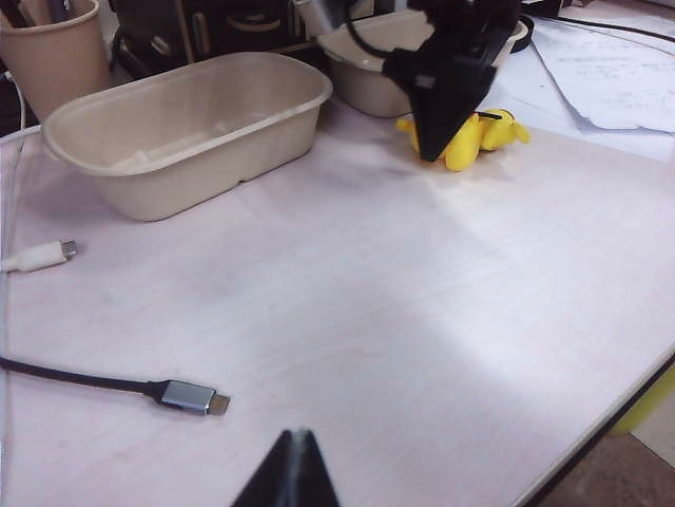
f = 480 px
Is the yellow duck located at <481, 132> positioned to the left or right of the gripper in this frame?
Right for the yellow duck located at <481, 132>.
Does the TCP fall short of the yellow duck located at <481, 132> after 60 centimeters along its heading?
no
